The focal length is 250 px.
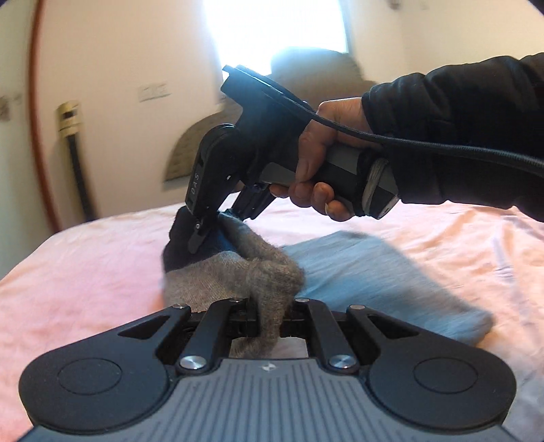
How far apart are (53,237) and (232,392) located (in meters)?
0.827

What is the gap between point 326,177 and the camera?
206 mm

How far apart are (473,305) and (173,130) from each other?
4.686ft

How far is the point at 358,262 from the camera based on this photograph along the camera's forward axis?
12.64 inches

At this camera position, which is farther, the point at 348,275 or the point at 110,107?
the point at 110,107

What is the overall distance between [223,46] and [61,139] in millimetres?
1035

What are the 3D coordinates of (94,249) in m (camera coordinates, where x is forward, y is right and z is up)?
(0.477, -0.389, -0.051)

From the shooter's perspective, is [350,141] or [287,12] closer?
[350,141]

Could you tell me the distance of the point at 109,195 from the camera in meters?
1.201

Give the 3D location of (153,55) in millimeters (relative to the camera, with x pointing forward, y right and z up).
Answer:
(1085, -637, 952)

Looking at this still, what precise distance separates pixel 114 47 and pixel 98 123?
1.515 ft

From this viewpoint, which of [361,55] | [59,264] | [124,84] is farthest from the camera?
[361,55]

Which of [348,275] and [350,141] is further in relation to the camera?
[348,275]

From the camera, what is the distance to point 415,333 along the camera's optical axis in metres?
0.069

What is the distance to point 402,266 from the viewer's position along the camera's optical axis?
30.1cm

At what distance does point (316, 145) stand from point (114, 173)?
4.369 ft

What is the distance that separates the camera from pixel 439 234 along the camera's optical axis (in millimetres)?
366

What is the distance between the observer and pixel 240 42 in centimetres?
125.5

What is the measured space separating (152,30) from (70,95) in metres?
0.584

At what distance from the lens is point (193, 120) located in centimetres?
129.0

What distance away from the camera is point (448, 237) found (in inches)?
13.80

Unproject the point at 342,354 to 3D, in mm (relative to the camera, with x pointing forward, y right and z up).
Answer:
(63, 21, -35)

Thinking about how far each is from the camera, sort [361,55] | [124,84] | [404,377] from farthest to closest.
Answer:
[361,55]
[124,84]
[404,377]
